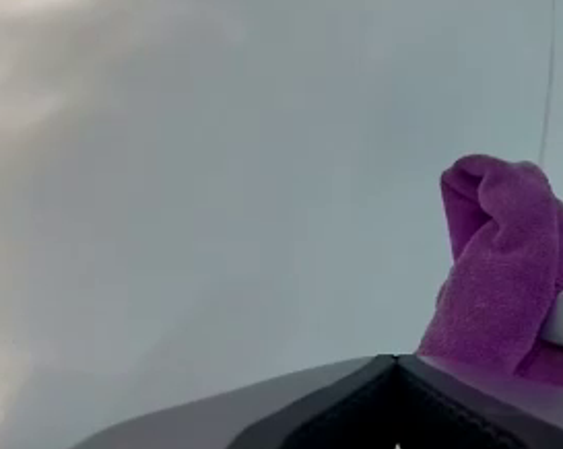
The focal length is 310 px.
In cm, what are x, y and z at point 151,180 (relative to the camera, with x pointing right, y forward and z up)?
(-12.2, 30.0, 4.0)

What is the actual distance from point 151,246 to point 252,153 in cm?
13.0

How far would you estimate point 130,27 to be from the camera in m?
0.279

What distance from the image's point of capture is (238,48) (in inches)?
11.68

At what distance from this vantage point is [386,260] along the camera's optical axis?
13.66 inches

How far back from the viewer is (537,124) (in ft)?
1.200

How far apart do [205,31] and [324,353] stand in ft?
1.189

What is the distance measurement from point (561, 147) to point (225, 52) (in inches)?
21.46

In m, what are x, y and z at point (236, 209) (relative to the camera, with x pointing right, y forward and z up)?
(-0.044, 0.315, 0.015)

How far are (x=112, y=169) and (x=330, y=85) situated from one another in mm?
230

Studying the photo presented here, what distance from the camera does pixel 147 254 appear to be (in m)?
0.306

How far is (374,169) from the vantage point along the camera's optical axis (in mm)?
332

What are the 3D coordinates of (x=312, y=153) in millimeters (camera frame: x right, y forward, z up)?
(30, 320, 74)

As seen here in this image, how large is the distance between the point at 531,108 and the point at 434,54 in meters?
0.204

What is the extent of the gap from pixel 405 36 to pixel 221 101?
9.04 inches

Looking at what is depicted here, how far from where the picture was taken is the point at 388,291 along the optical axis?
0.352m

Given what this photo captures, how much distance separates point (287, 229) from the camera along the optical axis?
325 millimetres

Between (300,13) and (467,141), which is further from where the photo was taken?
(467,141)

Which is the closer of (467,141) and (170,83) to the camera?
(170,83)

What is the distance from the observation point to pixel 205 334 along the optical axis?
12.75 inches
